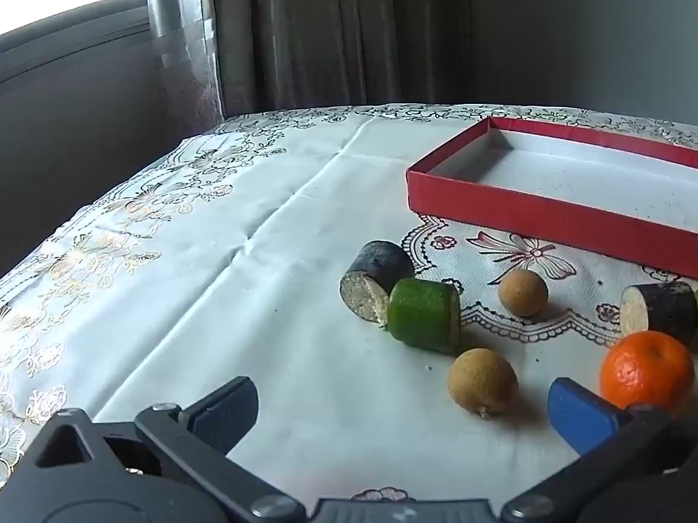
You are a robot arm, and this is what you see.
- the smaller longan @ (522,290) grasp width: 3cm
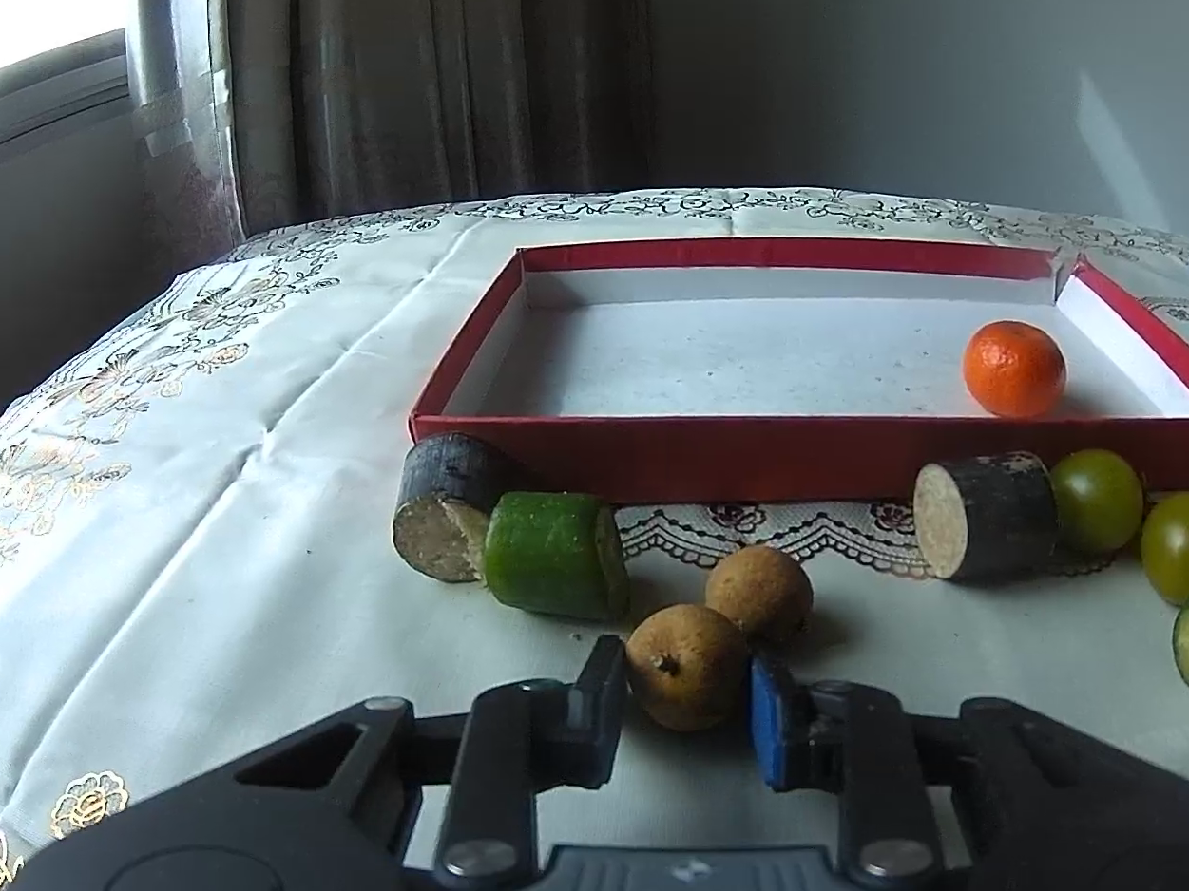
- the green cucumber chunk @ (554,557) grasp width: 4cm
